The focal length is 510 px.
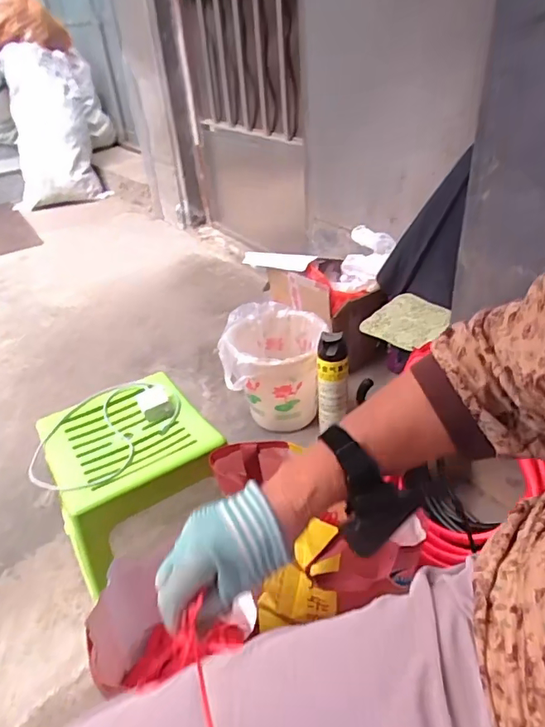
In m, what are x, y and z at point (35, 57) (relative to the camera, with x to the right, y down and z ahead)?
(-1.054, -1.359, 2.253)

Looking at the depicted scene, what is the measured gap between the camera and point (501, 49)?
60.7 centimetres

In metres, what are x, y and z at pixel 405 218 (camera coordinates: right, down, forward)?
(0.335, -0.366, 1.277)

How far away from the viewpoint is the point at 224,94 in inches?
76.46

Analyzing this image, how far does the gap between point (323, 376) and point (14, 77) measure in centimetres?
231.1

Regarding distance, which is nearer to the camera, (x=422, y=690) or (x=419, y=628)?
(x=422, y=690)

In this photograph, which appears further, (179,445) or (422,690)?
(179,445)

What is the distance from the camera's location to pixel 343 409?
1.081 meters

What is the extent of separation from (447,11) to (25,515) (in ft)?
3.866

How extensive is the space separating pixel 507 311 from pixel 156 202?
7.013 ft

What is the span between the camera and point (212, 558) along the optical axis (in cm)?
38.6

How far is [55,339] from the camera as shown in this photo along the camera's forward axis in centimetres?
166.3

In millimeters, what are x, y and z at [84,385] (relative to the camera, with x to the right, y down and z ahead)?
(-508, 59, 1369)

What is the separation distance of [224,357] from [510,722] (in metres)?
0.919

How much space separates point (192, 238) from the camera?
207.3 centimetres

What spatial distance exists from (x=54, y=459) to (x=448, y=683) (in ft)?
2.222

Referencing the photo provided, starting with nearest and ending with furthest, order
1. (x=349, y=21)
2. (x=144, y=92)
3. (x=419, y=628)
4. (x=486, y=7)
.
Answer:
(x=419, y=628) → (x=349, y=21) → (x=486, y=7) → (x=144, y=92)

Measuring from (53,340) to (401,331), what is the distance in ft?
3.944

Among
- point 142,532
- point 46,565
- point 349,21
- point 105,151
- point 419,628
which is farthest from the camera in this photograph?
point 105,151

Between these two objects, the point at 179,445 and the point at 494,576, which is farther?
the point at 179,445

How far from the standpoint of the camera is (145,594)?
2.287ft

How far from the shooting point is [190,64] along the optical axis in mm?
1868

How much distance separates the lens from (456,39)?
2.582ft
